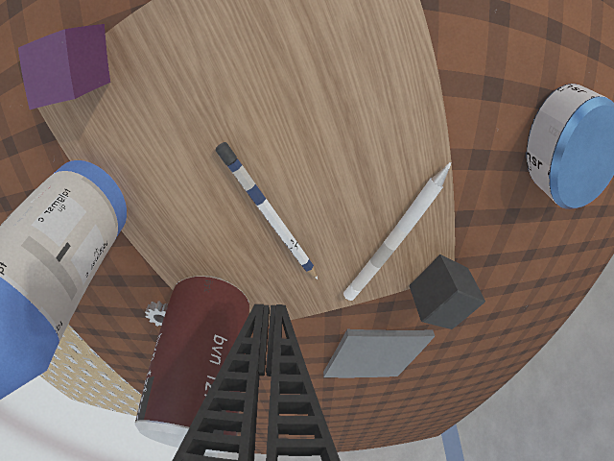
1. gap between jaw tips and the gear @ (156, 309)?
16.0 cm.
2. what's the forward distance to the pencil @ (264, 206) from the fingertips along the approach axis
6.3 cm.
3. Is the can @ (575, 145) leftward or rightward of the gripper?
Right.
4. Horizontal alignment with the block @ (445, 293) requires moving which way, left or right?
Right.
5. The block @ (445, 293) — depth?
19.0 cm.
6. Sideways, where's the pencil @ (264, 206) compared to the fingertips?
0.7 cm left.
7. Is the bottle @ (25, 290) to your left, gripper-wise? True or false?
True.
